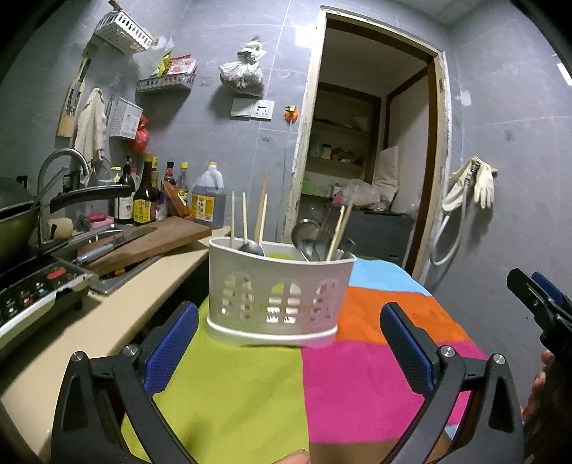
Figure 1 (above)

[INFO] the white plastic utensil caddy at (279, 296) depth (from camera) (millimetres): 246
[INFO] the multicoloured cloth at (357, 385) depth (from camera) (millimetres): 208
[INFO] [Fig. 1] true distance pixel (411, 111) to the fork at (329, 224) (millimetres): 1741
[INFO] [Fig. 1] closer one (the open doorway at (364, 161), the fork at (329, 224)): fork
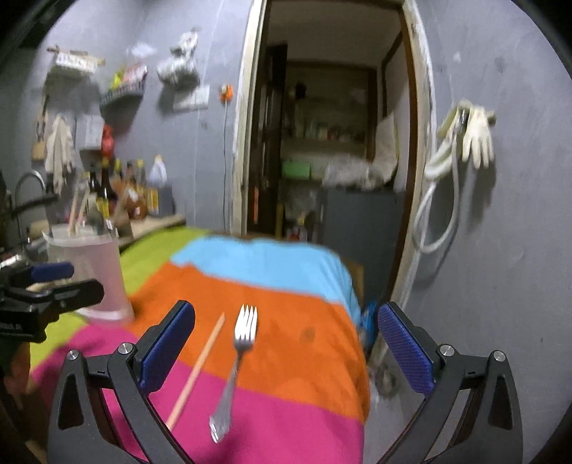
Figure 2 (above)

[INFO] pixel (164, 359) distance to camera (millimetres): 69
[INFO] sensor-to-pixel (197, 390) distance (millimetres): 167
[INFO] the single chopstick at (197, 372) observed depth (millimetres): 188
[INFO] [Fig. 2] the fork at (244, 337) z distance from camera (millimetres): 252
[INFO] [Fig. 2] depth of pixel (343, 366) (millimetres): 212
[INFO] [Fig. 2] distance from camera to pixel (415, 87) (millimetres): 629
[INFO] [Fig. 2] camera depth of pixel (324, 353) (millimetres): 234
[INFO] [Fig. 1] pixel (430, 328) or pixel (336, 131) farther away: pixel (336, 131)
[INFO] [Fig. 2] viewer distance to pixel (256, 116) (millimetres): 828
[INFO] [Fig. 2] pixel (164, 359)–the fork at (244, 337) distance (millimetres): 198
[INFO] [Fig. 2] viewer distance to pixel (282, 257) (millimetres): 463
